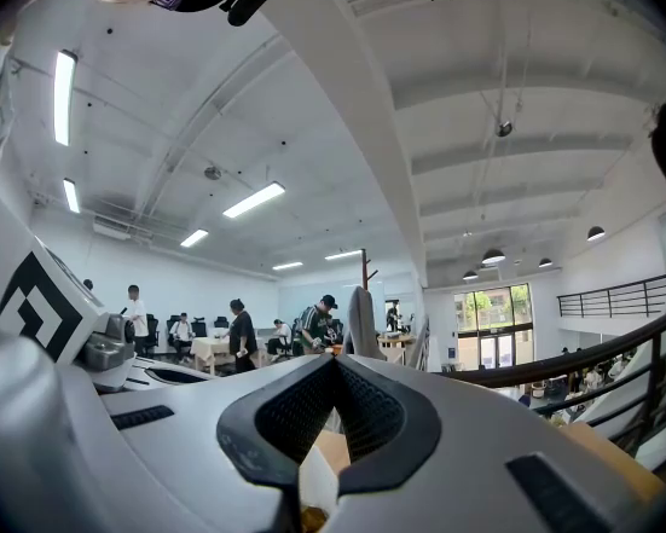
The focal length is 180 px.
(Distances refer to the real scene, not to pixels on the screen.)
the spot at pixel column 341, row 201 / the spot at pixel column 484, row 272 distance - 5.5 m
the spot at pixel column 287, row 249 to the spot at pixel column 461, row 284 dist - 6.1 m
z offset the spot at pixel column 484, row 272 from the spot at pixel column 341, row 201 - 1.6 m
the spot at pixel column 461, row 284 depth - 5.6 m
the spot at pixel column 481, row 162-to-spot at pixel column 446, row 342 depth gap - 3.1 m
